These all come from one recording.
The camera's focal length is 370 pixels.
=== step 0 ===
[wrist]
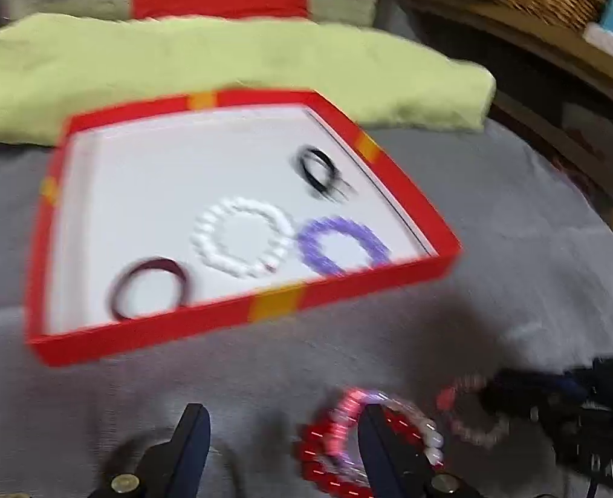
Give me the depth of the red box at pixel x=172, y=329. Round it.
0.18 metres

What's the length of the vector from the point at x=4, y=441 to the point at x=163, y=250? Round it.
0.15 metres

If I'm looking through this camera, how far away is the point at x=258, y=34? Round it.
0.41 metres

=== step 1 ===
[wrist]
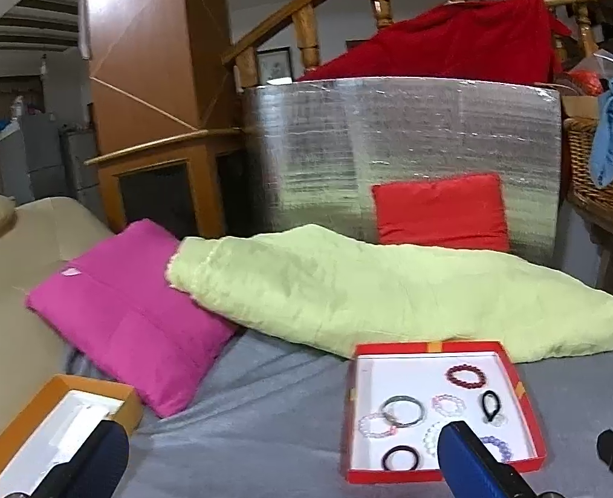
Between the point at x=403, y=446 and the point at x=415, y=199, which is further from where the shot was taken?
the point at x=415, y=199

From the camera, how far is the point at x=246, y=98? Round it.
1.13 metres

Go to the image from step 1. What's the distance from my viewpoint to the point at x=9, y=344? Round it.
0.53 metres

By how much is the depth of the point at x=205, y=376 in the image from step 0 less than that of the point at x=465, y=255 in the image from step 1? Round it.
0.71 metres

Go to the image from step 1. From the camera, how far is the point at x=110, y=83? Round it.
0.99 metres

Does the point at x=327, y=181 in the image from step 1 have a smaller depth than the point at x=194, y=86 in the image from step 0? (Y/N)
N

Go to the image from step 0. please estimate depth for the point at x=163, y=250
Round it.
0.23 metres

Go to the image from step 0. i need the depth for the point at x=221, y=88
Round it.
0.37 metres

